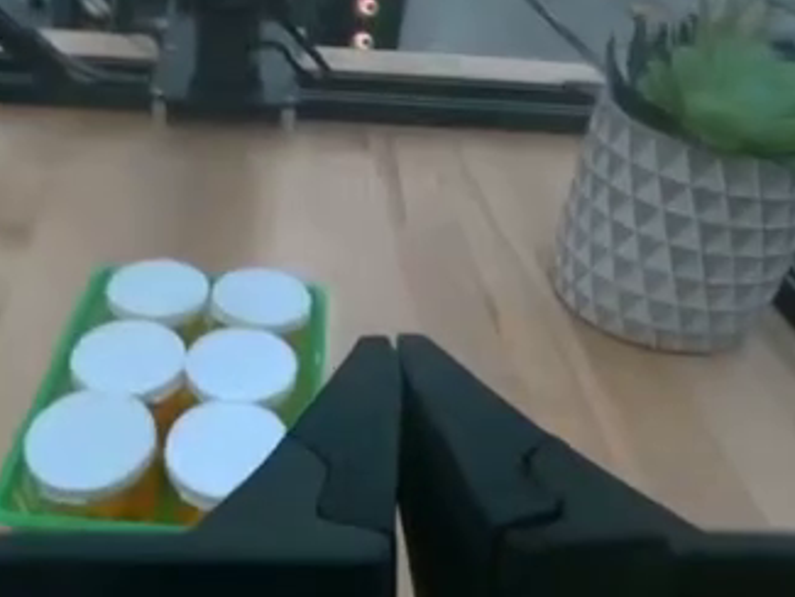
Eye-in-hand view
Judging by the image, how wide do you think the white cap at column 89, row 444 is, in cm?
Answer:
4.6 cm
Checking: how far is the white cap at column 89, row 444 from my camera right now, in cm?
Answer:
28.1 cm
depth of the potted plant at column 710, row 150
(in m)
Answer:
0.399 m
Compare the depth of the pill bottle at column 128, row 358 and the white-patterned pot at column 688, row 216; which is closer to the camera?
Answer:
The pill bottle
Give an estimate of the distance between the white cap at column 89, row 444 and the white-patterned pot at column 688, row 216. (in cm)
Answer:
32.0 cm
